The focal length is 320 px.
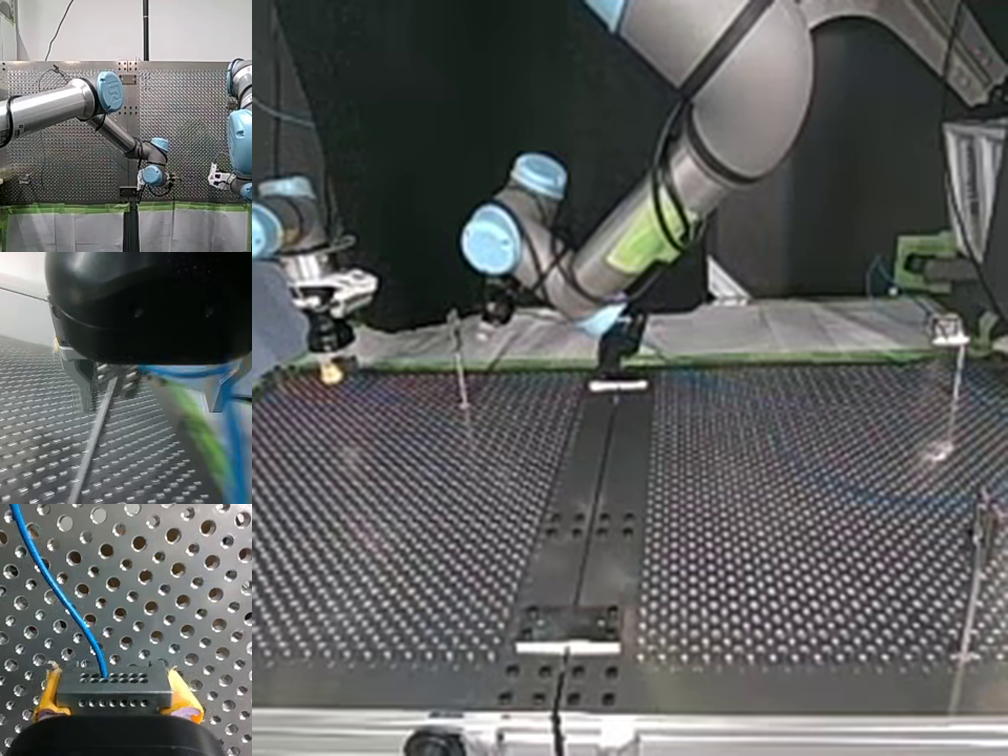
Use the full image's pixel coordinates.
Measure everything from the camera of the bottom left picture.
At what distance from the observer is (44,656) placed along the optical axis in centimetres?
21.4

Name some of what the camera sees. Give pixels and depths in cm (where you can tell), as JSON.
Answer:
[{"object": "grey connector", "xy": [113, 688], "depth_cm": 12.1}, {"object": "blue cable", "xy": [58, 587]}]

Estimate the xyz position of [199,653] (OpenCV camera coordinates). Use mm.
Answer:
(49, 16, 213)

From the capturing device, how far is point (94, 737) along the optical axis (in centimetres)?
8.3

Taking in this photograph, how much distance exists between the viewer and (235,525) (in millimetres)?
189

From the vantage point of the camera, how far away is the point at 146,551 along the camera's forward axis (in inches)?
7.55

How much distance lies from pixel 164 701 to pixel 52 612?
0.359 feet

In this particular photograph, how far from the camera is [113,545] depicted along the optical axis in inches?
7.48

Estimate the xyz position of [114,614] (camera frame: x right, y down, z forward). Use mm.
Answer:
(-7, -10, 208)

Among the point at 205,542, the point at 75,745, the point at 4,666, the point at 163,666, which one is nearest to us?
the point at 75,745

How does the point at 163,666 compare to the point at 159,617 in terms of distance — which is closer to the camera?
the point at 163,666

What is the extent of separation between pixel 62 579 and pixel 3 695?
0.093 meters

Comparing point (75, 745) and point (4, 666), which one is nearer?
point (75, 745)

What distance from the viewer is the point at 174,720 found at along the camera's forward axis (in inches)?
3.55

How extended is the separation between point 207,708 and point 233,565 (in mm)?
99

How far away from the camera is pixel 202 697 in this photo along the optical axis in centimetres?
22.4

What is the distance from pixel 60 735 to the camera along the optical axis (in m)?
0.083

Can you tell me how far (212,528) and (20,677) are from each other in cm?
15.7
